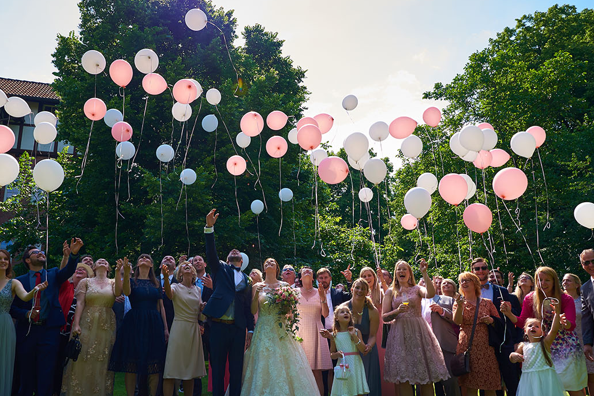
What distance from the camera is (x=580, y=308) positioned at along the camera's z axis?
6591 millimetres

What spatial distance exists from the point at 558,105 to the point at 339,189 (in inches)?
538

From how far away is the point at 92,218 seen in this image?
45.6 feet

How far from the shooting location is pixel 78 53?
1482cm

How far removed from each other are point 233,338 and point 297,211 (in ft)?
34.5

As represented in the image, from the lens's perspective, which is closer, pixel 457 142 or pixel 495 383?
pixel 495 383

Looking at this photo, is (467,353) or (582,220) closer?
(467,353)

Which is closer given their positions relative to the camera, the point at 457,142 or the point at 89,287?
the point at 89,287

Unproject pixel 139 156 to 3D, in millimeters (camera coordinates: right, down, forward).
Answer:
(-4871, -1280, 13823)

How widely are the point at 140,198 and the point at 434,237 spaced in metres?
12.2

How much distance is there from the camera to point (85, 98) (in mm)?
13744

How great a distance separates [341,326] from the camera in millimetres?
5850

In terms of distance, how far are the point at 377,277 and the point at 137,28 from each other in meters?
10.6

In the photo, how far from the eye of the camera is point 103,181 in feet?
43.3

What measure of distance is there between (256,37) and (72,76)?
6.89 meters

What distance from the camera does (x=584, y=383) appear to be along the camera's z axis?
5.51 m

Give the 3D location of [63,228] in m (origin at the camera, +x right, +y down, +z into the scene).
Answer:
(-7.13, 0.93, 13.44)

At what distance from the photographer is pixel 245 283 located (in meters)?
6.27

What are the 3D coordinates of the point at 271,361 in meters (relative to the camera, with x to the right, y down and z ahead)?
(-0.34, 2.13, 5.94)

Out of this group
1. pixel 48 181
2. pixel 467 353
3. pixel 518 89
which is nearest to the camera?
pixel 467 353

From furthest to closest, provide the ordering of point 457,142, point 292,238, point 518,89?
point 518,89, point 292,238, point 457,142

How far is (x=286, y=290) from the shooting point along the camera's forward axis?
602cm

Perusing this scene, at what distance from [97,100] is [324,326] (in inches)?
249
